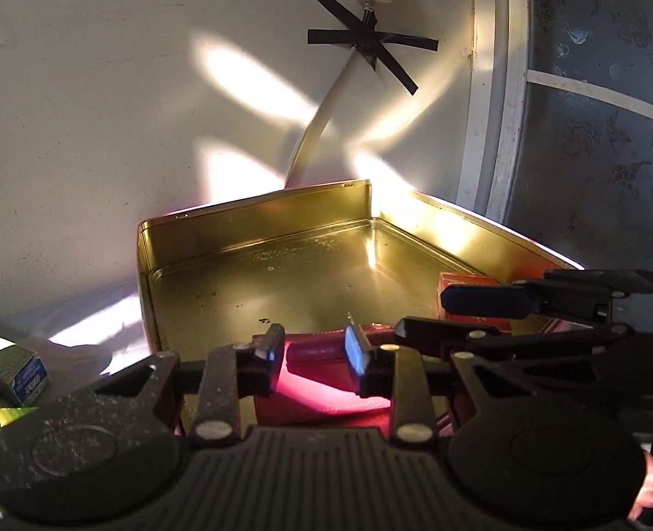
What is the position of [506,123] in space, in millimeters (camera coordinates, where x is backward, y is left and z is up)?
(-516, -329, 253)

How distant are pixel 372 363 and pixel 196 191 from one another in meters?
0.302

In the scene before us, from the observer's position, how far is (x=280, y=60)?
1.065ft

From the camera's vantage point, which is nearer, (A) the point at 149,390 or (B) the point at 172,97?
(A) the point at 149,390

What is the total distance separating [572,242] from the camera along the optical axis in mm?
492

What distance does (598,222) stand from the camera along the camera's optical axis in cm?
43.4

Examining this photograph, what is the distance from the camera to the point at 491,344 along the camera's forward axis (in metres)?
0.112

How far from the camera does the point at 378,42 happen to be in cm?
37.0

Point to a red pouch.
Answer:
(322, 370)

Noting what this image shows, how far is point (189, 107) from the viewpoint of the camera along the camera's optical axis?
297mm

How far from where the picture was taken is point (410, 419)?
67 mm

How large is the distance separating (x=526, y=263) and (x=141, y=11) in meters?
0.435

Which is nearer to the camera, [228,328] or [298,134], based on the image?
[228,328]

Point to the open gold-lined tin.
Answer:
(276, 288)

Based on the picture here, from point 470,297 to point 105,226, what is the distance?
0.338 metres

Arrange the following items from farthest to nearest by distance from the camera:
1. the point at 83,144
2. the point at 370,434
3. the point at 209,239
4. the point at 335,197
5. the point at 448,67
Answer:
the point at 448,67, the point at 335,197, the point at 209,239, the point at 83,144, the point at 370,434

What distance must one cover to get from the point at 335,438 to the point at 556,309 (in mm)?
150

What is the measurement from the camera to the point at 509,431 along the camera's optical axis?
0.057 meters

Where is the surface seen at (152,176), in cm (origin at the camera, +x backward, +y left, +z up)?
(-30.9, 17.8, 9.1)
